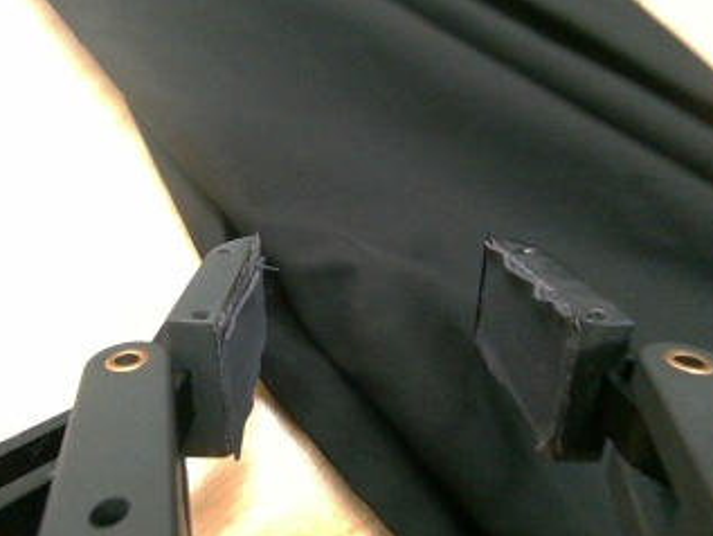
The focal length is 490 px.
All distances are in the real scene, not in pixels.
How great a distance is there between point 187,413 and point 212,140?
0.13 meters

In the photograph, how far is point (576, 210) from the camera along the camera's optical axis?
183mm

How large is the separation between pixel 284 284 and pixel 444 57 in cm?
11.6

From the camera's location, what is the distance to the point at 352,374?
138 mm

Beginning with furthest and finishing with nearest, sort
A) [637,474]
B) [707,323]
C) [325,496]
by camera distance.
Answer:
[707,323] > [325,496] > [637,474]

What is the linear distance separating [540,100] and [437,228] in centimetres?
7.2

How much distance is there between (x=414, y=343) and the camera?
14.0 centimetres

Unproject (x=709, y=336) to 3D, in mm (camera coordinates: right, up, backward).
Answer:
(113, -22, -163)

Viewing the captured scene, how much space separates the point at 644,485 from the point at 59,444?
82 millimetres

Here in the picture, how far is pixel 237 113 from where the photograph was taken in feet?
0.60

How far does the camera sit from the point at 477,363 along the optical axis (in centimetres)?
13.9

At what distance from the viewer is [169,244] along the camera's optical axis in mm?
151

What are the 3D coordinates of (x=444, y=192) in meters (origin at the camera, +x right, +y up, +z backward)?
(0.032, 0.028, -0.182)

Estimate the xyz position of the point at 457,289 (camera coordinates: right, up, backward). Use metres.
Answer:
(0.032, -0.007, -0.158)

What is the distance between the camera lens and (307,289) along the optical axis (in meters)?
0.15

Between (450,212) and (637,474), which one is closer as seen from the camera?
(637,474)

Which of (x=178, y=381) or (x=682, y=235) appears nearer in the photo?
(x=178, y=381)

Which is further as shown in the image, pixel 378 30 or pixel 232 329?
pixel 378 30

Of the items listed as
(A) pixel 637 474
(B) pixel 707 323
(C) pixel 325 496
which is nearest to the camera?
(A) pixel 637 474

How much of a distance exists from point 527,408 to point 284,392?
0.222ft

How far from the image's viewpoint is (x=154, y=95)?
0.597 ft

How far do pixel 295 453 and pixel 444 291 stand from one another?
0.07 meters

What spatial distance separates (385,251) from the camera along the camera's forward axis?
16.5 cm
